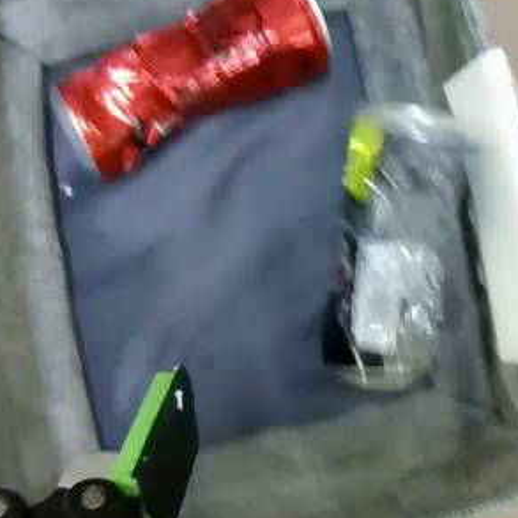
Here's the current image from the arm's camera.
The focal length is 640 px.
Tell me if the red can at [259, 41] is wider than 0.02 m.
yes
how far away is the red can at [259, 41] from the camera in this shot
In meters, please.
approx. 0.297 m
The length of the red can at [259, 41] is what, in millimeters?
approx. 134 mm
